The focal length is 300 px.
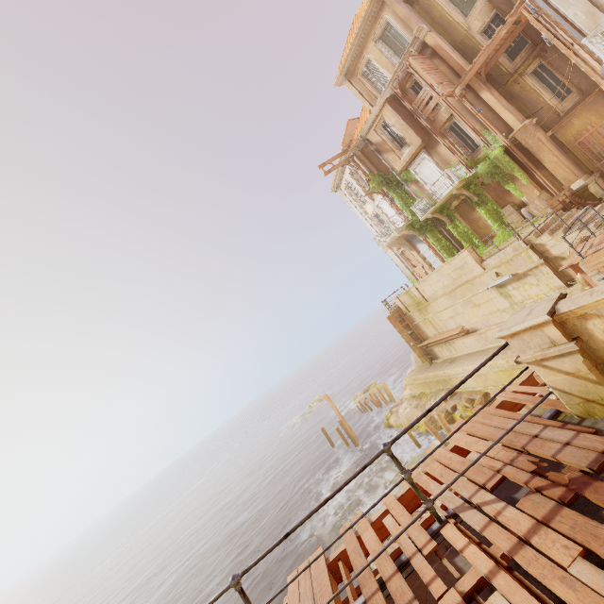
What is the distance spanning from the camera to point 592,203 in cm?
1476

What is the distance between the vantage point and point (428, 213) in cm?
2092

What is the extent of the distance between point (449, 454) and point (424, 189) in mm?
22205

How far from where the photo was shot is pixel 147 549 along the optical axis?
53.6 meters

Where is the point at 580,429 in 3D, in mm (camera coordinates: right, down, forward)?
(2857, 1310, 3094)

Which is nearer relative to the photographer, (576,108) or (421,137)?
(576,108)

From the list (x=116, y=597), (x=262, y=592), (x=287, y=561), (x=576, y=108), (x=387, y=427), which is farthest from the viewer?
(x=116, y=597)

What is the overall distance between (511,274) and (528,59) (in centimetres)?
1186

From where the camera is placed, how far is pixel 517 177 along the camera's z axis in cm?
1761

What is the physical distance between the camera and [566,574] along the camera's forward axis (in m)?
2.02

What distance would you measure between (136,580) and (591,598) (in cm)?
5818

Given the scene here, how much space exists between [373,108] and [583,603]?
26.1m

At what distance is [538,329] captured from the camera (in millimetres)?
3174

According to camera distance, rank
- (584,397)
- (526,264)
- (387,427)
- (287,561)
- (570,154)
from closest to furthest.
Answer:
(584,397)
(526,264)
(570,154)
(287,561)
(387,427)

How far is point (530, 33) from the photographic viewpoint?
15.9 meters

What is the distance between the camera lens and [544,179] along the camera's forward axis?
16.8 m

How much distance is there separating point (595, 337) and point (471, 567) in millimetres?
2390

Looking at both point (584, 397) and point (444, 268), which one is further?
point (444, 268)

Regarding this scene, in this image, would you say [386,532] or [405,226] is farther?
[405,226]

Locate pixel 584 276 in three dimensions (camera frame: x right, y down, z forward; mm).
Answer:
(9535, -844, 10188)

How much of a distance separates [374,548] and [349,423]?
38166 millimetres

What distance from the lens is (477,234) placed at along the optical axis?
21047mm

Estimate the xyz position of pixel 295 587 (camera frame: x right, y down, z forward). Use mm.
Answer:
(-77, 3573, 3779)
